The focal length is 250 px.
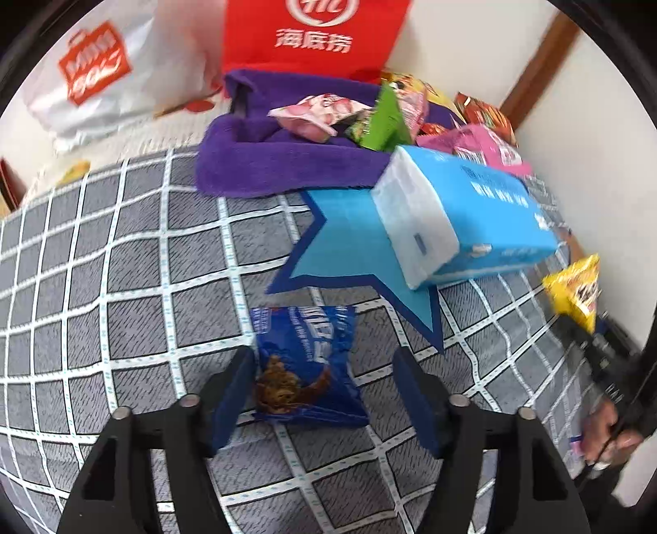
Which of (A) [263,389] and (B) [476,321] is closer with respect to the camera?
(A) [263,389]

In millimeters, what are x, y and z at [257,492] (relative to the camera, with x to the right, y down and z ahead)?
(-31, 96, 84)

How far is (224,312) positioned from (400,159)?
0.464 feet

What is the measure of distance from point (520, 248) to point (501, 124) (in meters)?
0.524

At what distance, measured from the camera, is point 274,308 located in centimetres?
12.0

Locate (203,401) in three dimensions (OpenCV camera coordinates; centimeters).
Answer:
(-4.0, 3.9, 7.1)

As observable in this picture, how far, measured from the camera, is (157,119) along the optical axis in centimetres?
20.1

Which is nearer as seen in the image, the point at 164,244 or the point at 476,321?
the point at 164,244

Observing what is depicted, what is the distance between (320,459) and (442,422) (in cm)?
6.5

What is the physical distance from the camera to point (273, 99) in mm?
240

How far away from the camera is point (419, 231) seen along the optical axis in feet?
0.458

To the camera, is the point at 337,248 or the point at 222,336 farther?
the point at 337,248

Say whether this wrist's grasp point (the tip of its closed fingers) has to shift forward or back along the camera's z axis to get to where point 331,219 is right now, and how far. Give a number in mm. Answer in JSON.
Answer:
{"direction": "forward", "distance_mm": 38}

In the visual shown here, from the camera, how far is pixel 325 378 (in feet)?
0.356

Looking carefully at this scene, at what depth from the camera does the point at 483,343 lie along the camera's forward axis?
14.9cm

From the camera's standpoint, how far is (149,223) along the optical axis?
13.5 cm

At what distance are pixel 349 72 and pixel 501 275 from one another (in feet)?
1.039

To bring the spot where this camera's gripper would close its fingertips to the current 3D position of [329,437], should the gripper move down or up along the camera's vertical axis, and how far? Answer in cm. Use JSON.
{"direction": "down", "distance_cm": 3.8}

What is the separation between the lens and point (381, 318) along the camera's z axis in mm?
143

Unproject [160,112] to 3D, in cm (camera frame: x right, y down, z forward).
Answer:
(-20.3, -21.4, 20.8)

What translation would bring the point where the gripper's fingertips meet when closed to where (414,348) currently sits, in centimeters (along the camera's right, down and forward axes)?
(5.3, 0.3, 0.8)

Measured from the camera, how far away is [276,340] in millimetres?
110

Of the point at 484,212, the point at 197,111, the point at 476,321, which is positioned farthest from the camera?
the point at 197,111

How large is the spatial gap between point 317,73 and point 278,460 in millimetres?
393

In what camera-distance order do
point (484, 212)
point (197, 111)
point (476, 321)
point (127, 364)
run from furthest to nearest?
point (197, 111) → point (476, 321) → point (484, 212) → point (127, 364)

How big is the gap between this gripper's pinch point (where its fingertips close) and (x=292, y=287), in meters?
0.039

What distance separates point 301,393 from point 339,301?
0.057m
